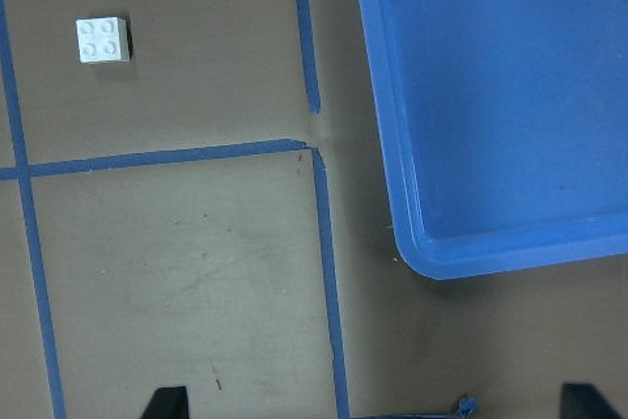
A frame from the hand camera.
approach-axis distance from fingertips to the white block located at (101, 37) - 33 cm
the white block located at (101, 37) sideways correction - 19 cm to the left
